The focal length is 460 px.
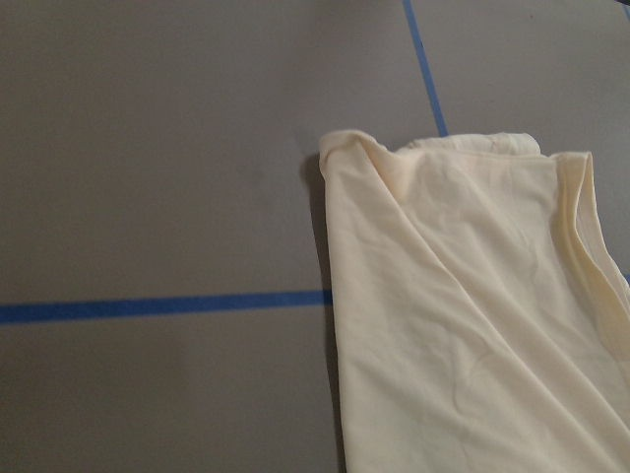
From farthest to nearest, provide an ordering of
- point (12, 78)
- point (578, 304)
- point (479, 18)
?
1. point (479, 18)
2. point (578, 304)
3. point (12, 78)

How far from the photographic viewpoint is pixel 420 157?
1.112 feet

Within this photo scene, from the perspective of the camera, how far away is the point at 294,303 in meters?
0.269

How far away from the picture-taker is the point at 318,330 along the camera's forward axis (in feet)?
0.881

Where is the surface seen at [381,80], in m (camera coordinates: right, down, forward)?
(0.053, -0.127, 0.366)

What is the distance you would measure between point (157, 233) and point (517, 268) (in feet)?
0.844

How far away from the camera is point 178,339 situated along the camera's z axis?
23.7 centimetres

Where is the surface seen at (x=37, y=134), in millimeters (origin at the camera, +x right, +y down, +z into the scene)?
(-148, -56, 244)

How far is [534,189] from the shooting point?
38.6 cm

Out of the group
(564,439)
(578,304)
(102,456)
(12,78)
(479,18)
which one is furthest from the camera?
(479,18)

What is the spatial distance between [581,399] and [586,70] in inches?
14.46

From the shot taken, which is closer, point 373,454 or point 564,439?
point 373,454

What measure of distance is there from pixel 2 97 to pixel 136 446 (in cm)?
19.5

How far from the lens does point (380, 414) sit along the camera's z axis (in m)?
0.258

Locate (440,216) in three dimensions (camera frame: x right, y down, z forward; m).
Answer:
(0.089, -0.016, 0.328)

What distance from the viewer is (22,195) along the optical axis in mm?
231

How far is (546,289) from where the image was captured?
35.1cm

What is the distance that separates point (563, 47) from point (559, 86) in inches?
2.56

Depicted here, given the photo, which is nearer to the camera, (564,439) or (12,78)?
(12,78)

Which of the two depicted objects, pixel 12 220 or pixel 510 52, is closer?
pixel 12 220

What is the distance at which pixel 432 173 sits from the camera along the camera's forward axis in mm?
336

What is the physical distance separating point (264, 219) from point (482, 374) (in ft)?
0.554

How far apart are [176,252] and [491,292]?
212 mm
